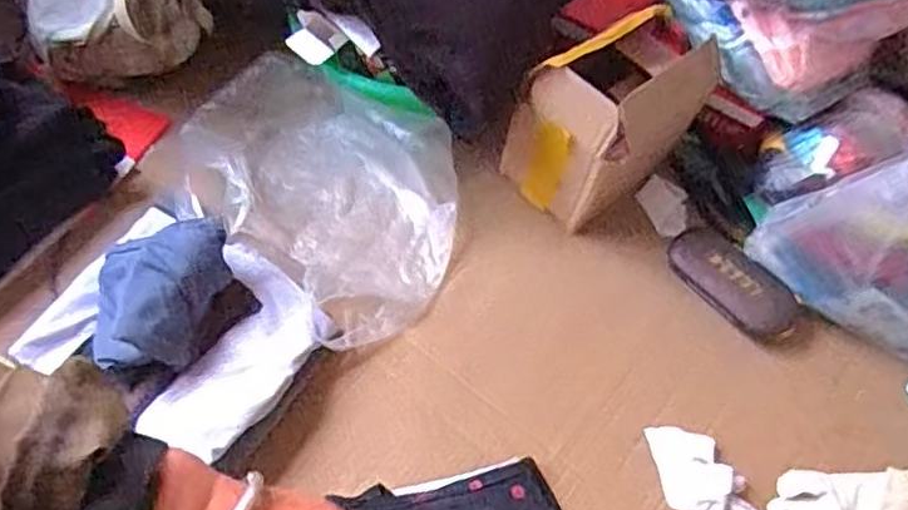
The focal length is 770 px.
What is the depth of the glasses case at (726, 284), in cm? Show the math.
Opposite edges: (673, 236), (789, 336)
True size ≈ 19.2 cm
Size in pixels = √((789 - 673)² + (336 - 236)²) = 153 px
Depth = focal length × true size / size in pixels = 770 × 19.2 / 153 = 96.6 cm
